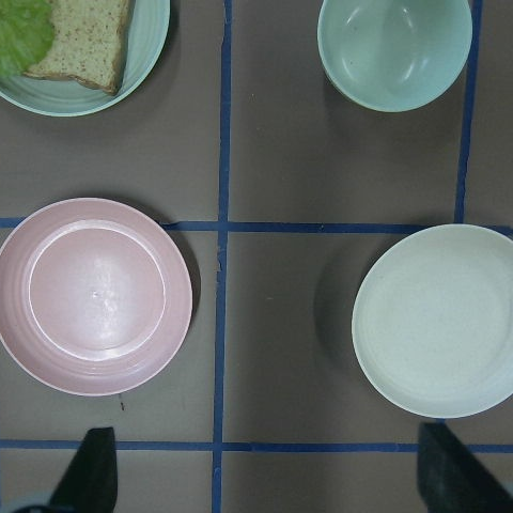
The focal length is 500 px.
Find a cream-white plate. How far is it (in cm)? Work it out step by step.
Pixel: (450, 321)
Edge pixels: (451, 224), (451, 418)
Apparent span = 418 − 224 = 194 px
Physical span ≈ 20.0 cm
Depth = focal length × physical span / apparent span = 500 × 20.0 / 194 = 51.5 cm
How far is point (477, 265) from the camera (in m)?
0.505
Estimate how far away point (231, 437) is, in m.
0.539
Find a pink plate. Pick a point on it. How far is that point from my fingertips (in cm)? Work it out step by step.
Where the fingertips would meet: pixel (263, 436), depth ≈ 16.0 cm
Pink plate: pixel (90, 295), depth ≈ 51.3 cm
Ahead = object depth − fingertip depth = 51.3 − 16.0 = 35.3 cm
Right of the fingertips ≈ -15.2 cm
Down from the fingertips ≈ -1.9 cm
Straight-line distance = √(ahead² + right² + down²) = √(35.3² + (-15.2)² + (-1.9)²) = 38.5 cm
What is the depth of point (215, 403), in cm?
53.4
